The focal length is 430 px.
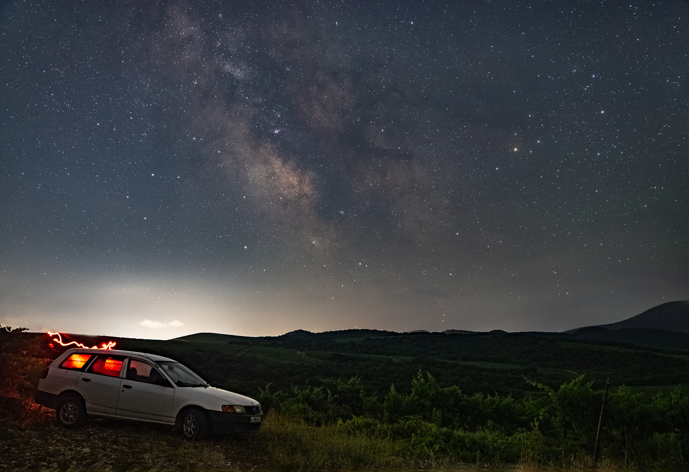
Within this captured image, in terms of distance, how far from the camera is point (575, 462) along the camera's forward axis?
8359 millimetres

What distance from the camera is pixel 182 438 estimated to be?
30.3ft

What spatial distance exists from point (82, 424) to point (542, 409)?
13.9 m

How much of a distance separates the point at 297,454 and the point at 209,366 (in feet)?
215

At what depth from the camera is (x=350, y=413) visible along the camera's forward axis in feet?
67.6

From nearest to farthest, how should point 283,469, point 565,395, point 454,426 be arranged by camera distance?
point 283,469, point 565,395, point 454,426

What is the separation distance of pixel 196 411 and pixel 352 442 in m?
3.54

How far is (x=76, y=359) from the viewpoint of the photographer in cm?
1036

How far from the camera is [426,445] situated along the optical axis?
1151 centimetres

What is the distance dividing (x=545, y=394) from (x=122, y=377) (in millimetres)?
15775

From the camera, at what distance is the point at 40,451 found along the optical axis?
294 inches

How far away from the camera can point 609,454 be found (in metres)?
12.2

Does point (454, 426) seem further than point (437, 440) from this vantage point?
Yes

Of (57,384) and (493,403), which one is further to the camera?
(493,403)

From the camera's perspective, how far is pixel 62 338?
573 inches

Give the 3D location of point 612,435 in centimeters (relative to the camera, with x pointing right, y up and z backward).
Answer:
(852, -636, -1355)

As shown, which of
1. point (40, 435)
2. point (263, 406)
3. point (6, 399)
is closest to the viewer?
point (40, 435)

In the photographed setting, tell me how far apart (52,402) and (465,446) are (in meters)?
10.6

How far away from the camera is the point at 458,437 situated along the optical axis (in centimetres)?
1240

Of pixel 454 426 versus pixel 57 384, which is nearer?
pixel 57 384

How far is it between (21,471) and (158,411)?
687 centimetres

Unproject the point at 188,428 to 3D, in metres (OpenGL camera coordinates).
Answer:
(-3.39, -4.20, -9.28)

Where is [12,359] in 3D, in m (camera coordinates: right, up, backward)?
(-10.62, -3.96, -13.62)
